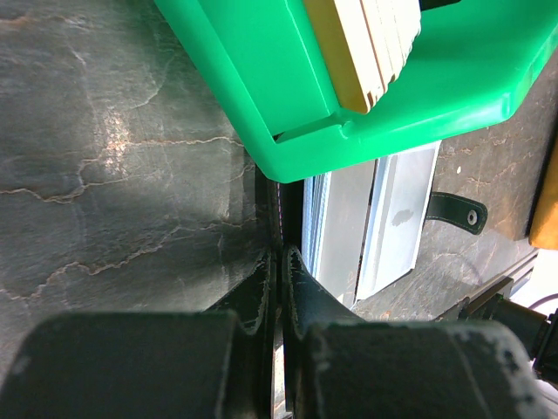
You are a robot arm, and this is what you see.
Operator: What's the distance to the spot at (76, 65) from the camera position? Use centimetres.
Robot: 8.7 cm
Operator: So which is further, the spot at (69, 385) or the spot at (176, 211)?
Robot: the spot at (176, 211)
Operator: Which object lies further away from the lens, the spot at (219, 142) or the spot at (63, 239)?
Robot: the spot at (219, 142)
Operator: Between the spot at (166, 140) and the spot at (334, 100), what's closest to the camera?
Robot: the spot at (334, 100)
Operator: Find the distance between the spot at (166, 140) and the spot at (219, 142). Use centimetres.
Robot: 2.0 cm
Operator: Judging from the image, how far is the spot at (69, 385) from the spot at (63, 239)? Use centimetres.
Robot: 8.0 cm
